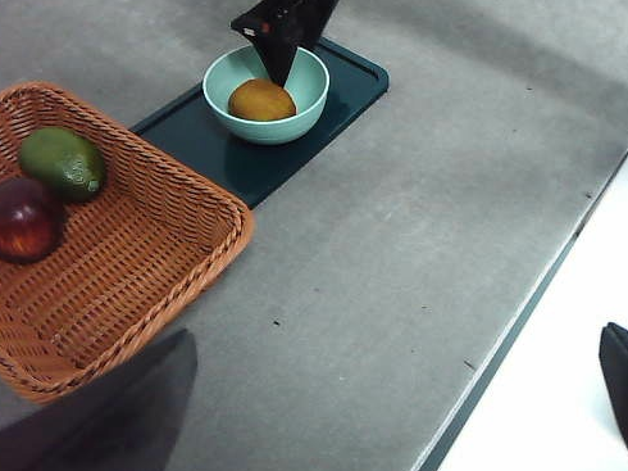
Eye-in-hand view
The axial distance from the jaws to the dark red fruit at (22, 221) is 31.3 cm.
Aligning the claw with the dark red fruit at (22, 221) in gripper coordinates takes 29.3 cm to the left and 10.1 cm down.
